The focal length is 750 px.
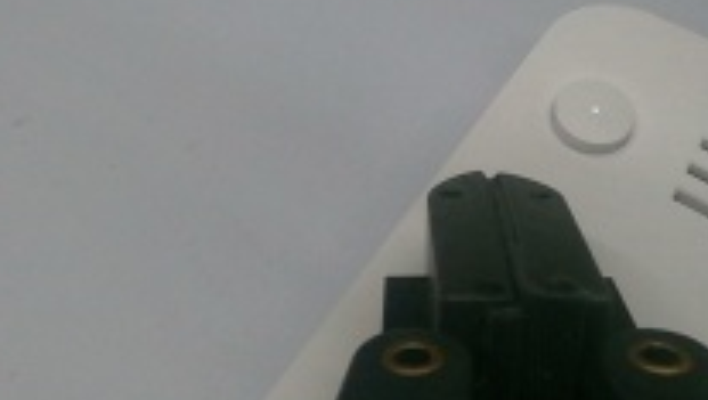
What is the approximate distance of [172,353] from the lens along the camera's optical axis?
137 millimetres

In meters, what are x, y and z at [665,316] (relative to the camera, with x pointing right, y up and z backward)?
(0.048, -0.018, -0.111)

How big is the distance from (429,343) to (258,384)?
7.0 cm

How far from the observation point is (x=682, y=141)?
126 millimetres

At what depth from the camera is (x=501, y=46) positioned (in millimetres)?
177

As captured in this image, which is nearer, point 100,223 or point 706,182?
point 706,182

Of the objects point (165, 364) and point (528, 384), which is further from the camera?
point (165, 364)

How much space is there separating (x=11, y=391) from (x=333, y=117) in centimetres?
8.1

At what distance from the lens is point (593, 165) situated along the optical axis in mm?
124

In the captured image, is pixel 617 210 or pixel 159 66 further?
pixel 159 66

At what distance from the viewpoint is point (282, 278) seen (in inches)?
5.70

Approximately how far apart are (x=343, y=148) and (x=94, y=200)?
0.170ft

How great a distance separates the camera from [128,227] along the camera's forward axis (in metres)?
0.150

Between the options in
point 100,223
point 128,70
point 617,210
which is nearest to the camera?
point 617,210

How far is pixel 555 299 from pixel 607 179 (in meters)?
0.057

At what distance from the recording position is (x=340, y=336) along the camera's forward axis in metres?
0.094

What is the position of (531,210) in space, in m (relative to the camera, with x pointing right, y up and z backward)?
(0.022, -0.001, -0.090)

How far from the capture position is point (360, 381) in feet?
0.219

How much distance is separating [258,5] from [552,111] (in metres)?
0.085

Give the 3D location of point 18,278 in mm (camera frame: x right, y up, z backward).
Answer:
(-63, -15, -145)

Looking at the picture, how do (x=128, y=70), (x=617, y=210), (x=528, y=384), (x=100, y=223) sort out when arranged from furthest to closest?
(x=128, y=70)
(x=100, y=223)
(x=617, y=210)
(x=528, y=384)

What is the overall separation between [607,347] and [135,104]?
12.6 centimetres

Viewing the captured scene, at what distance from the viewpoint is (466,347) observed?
0.246ft
